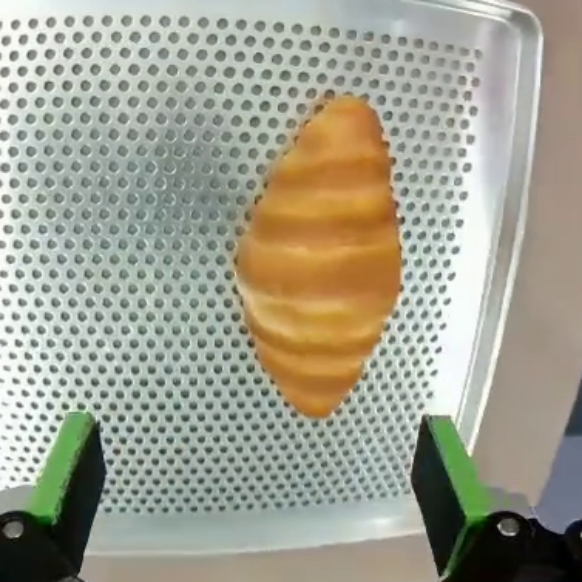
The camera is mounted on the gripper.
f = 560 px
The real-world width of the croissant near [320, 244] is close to seven centimetres.
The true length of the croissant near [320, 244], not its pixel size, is twelve centimetres.
